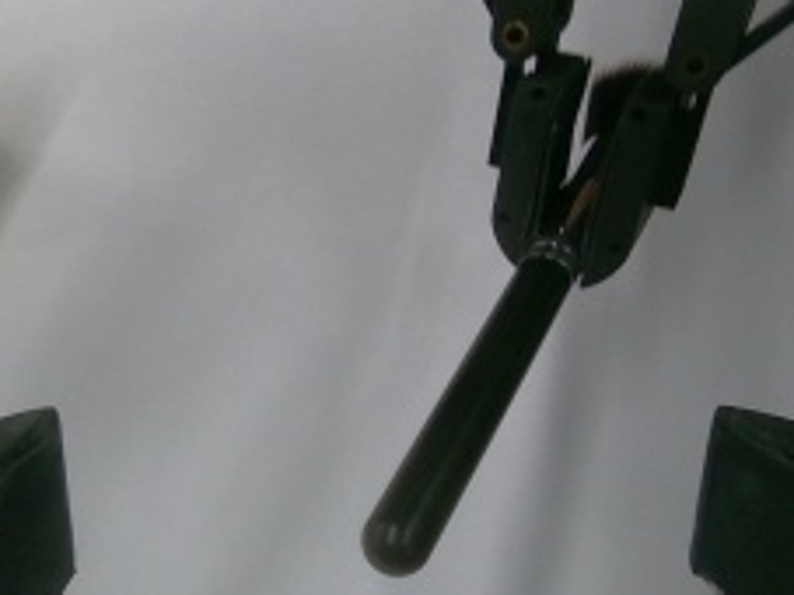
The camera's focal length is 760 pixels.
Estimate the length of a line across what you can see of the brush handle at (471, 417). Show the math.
True size ≈ 1.1 cm
Edge pixels: (443, 402), (495, 430)
Apparent size = √((495 − 443)² + (430 − 402)²) = 59 px
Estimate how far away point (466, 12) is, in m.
0.320
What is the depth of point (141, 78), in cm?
32.6
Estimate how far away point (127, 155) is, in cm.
30.6
